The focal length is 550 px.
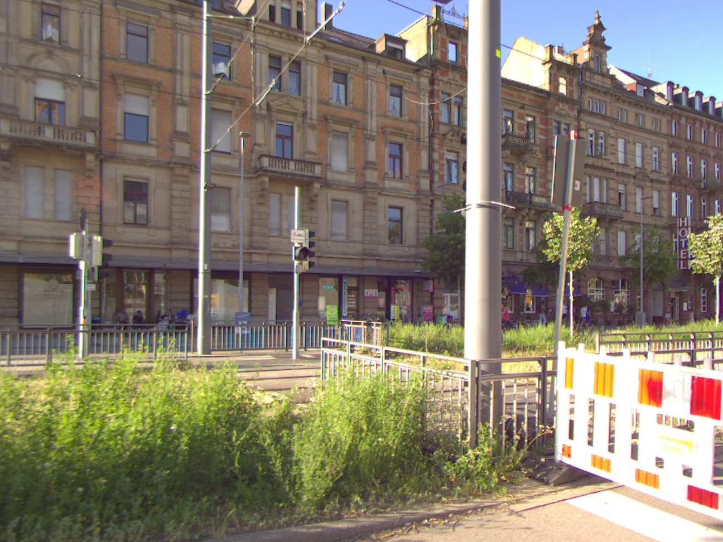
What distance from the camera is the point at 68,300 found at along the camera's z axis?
84.9 feet

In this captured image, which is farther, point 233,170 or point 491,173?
point 233,170

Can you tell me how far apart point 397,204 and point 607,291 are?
808 inches

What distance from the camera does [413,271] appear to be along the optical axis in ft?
109

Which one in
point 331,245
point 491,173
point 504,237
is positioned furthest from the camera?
point 504,237

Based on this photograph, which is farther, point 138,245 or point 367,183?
point 367,183

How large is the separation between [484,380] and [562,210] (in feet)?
5.77

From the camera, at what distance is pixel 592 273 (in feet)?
143

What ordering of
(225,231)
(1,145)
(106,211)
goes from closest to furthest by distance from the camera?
(1,145) < (106,211) < (225,231)

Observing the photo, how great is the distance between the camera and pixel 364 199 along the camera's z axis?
33675 mm

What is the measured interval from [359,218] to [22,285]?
17671 millimetres

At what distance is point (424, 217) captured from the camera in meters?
35.9

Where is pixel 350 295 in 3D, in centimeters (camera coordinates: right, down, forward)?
(-65, 145, 3359)

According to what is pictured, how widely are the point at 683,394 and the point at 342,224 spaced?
98.7ft

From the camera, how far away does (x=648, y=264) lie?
1545 inches

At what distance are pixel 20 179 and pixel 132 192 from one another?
4.65 meters

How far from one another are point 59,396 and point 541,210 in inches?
1453

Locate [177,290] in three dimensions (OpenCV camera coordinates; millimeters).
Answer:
(-9290, 975, 28241)

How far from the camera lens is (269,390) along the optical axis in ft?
29.2

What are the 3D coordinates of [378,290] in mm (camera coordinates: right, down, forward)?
(1266, 1371, 40318)

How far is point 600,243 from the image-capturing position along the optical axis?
44.3 meters

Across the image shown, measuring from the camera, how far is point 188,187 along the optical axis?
2893 centimetres
